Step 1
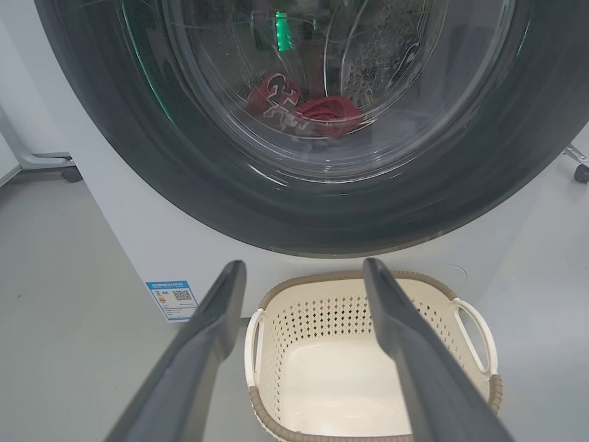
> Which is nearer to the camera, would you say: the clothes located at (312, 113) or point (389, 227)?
point (389, 227)
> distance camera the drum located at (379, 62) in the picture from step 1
33.8 centimeters
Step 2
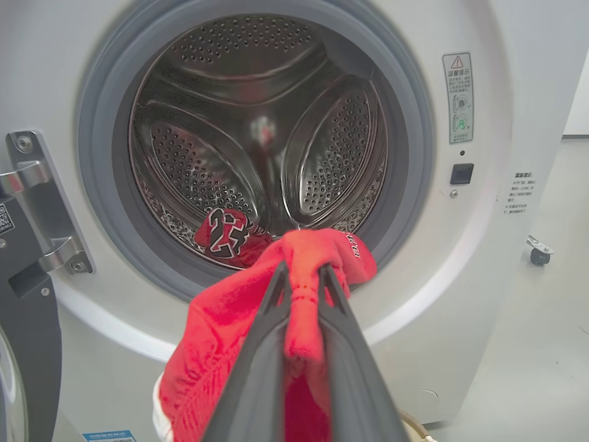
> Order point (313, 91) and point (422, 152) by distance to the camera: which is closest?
point (422, 152)
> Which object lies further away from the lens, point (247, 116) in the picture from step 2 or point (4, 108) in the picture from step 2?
point (247, 116) in the picture from step 2
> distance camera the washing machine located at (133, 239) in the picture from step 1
38.3 centimeters
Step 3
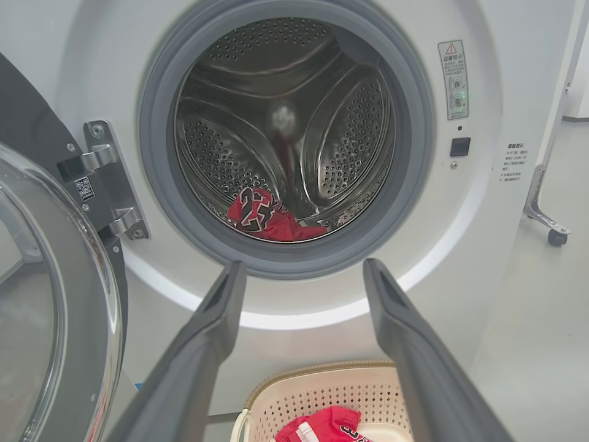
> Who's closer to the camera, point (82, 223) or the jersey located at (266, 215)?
point (82, 223)
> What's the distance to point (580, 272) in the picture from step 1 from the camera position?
59.0 centimeters
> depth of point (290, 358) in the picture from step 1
46.1 centimeters
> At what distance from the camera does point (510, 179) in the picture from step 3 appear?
33.1 centimeters
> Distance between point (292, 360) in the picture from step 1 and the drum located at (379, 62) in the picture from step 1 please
42.8 centimeters
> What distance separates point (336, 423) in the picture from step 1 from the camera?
39.8 centimeters
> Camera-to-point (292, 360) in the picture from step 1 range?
46.2 centimeters
